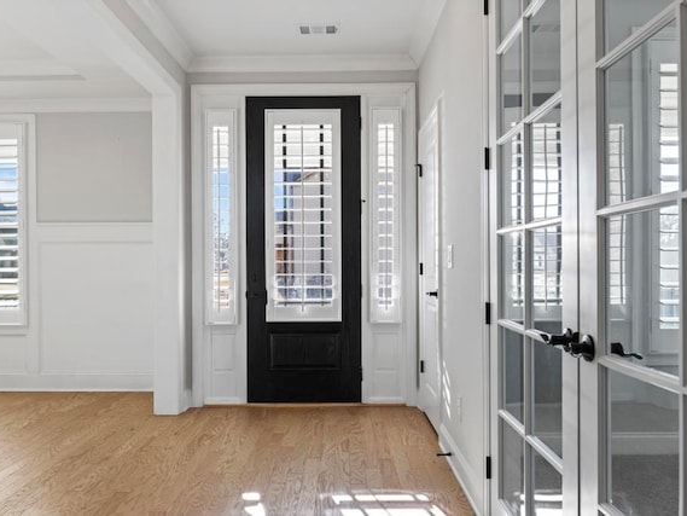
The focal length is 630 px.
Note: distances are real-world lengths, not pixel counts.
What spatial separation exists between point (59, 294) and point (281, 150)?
2388mm

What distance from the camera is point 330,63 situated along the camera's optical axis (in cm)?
498

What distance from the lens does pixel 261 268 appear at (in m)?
5.01

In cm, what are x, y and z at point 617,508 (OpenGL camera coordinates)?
(64, -58, -148)

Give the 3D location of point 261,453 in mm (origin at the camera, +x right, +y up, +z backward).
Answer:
(-493, -1173, -3773)

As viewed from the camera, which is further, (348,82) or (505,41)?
(348,82)

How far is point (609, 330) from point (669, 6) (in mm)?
732

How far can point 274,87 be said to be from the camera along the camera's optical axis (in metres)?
5.00

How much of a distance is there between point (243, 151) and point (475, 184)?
2536mm

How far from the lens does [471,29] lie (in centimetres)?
301

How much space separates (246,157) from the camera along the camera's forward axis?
4987 mm

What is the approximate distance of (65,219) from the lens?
217 inches

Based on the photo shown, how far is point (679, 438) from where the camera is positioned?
1.20m

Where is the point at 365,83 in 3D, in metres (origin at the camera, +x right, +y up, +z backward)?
(0.17, 1.39, -5.03)

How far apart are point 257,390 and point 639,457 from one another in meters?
3.92

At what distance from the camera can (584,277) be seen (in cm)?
166

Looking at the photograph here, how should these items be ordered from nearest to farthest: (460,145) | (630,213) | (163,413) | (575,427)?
(630,213)
(575,427)
(460,145)
(163,413)

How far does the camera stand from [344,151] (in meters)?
5.02

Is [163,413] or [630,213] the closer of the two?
[630,213]

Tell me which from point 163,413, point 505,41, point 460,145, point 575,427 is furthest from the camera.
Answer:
point 163,413

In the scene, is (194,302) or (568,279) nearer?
(568,279)

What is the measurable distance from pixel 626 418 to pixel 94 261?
496 centimetres

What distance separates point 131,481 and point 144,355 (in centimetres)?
235
